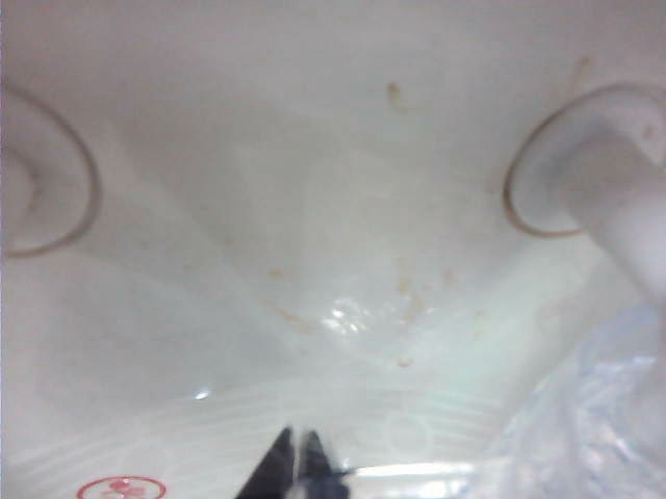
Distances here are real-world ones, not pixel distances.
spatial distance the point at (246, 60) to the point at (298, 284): 4.5 centimetres
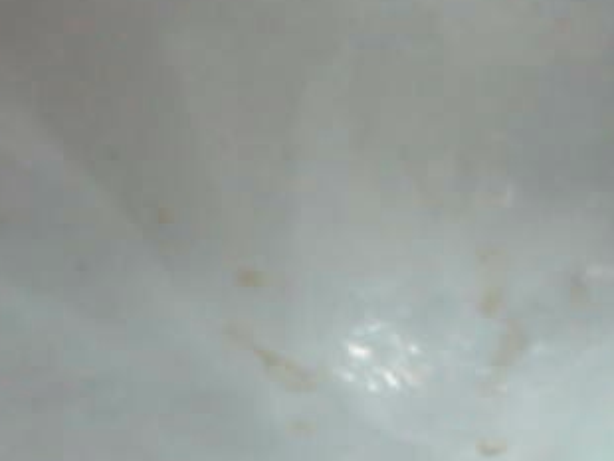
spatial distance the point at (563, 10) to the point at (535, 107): 1.0 centimetres
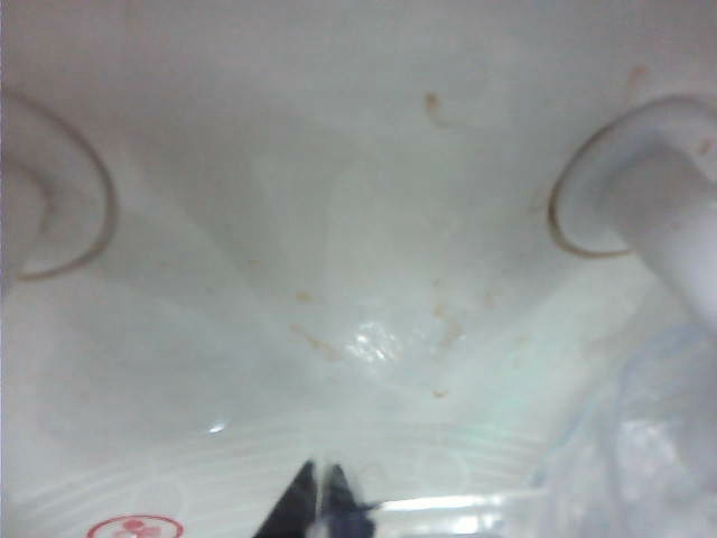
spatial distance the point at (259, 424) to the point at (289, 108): 7.7 centimetres
